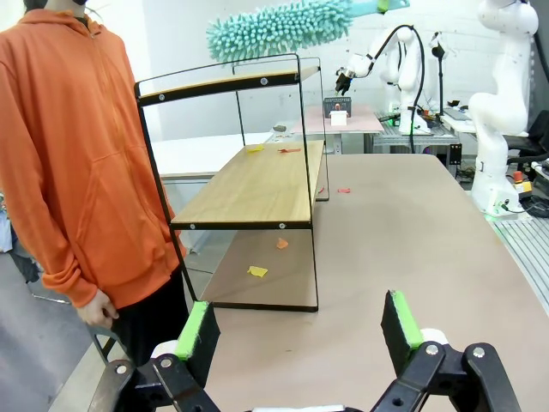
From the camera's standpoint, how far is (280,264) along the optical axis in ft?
1.90

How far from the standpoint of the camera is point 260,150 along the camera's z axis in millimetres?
710

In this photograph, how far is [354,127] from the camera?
76.39 inches

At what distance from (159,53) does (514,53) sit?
204.4 cm

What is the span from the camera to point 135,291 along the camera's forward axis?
615 mm

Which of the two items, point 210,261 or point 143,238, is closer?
point 143,238

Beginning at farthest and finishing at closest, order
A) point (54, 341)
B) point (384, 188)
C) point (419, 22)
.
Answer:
1. point (419, 22)
2. point (54, 341)
3. point (384, 188)

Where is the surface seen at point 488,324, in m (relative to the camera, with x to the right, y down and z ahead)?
(0.323, 0.171, 0.370)

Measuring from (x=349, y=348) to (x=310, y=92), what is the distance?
350.2cm

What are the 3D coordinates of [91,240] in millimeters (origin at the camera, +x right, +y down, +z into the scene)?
(-350, 56, 519)

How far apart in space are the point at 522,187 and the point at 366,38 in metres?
2.86

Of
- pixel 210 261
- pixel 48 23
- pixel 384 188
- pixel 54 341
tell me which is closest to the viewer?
pixel 48 23

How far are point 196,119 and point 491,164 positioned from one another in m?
2.18

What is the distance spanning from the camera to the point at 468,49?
2838 millimetres

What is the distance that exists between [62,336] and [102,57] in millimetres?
1564

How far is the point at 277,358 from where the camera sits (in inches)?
15.24

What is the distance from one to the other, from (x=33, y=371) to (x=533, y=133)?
3.89 metres

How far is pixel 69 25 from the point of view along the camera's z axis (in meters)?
0.43

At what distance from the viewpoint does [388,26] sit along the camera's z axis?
293.3cm

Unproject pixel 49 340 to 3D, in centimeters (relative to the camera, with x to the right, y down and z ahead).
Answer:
(-124.7, 71.2, 128.3)

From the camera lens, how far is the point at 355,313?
0.44m

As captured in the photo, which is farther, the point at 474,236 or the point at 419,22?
the point at 419,22

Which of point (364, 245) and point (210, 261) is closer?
point (364, 245)
